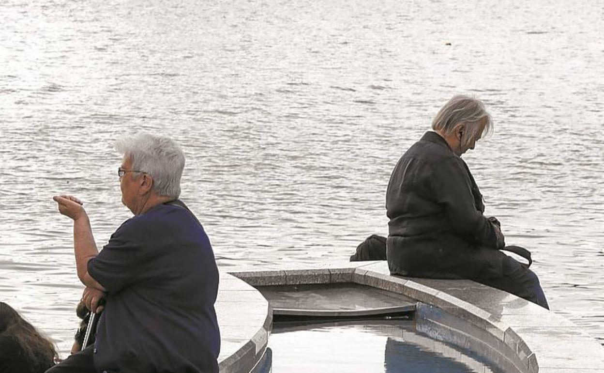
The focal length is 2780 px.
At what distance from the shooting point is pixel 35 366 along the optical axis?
10.3m

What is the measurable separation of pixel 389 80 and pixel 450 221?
4907 cm

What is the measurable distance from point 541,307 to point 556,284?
8.11m

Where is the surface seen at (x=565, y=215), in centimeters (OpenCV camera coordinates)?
(296, 33, 3127)

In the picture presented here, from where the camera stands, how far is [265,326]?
14070 mm

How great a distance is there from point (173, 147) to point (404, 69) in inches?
2363

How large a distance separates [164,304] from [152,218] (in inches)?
12.2

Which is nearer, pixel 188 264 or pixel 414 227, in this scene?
pixel 188 264

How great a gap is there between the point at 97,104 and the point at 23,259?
1099 inches

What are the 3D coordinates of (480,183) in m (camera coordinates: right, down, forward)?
(2.35, -0.04, 36.53)

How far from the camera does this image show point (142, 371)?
9.77 m

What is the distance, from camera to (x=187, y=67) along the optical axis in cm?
6656

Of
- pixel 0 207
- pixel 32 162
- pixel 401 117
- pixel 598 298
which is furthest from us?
pixel 401 117

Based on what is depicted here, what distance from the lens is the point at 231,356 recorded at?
1240cm

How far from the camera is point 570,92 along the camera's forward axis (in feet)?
203

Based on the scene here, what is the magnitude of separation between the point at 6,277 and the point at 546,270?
16.2 feet

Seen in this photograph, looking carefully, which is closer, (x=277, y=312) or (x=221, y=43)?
(x=277, y=312)

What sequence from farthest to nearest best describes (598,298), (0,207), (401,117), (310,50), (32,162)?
1. (310,50)
2. (401,117)
3. (32,162)
4. (0,207)
5. (598,298)

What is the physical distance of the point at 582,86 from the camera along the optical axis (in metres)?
63.9

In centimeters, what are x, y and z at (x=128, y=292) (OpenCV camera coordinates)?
(-62, 38, 987)

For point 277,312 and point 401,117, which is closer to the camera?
point 277,312

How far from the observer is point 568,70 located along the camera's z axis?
232ft

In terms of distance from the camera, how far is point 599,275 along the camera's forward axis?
24031 mm
